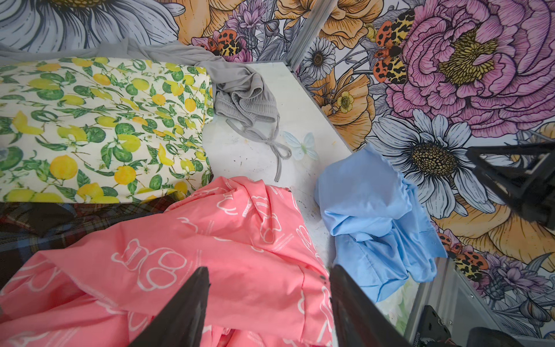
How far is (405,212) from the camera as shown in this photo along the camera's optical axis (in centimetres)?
30.3

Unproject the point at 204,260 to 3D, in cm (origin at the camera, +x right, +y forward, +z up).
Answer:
(-5.9, 17.4, -7.7)

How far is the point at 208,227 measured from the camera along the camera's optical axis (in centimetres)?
21.2

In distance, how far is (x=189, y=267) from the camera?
0.563 feet

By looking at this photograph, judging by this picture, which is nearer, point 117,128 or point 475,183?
point 117,128

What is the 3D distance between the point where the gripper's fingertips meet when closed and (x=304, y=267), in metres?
0.106

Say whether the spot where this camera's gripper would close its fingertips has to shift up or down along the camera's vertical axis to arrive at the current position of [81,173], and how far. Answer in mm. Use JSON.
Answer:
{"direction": "up", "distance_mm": 44}

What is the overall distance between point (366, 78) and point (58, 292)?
72.4cm

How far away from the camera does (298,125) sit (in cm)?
54.7

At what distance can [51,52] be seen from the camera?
32.0 centimetres

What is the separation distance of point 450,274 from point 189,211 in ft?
2.348

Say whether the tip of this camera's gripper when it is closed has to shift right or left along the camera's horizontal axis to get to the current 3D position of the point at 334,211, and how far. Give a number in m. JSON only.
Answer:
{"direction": "right", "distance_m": 0.120}

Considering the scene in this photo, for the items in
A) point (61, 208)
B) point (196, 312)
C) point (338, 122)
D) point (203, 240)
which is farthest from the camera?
point (338, 122)

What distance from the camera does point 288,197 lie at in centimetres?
28.7

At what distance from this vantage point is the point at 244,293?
157 mm

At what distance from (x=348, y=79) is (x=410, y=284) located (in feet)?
1.807

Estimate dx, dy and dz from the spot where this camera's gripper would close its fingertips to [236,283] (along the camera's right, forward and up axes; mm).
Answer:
(-29, 70, -41)

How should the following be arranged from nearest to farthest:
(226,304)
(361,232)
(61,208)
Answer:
(226,304)
(61,208)
(361,232)

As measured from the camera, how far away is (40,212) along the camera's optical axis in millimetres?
208

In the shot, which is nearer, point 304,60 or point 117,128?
point 117,128

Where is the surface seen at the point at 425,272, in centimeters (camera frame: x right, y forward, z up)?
(28.0, 35.2, -17.7)

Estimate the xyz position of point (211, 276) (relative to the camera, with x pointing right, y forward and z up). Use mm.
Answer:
(-52, 168, -88)

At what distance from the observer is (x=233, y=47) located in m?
0.538

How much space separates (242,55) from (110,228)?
53.7cm

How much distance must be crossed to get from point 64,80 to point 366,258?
0.529 m

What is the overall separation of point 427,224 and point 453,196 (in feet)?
0.812

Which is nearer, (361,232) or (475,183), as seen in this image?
(361,232)
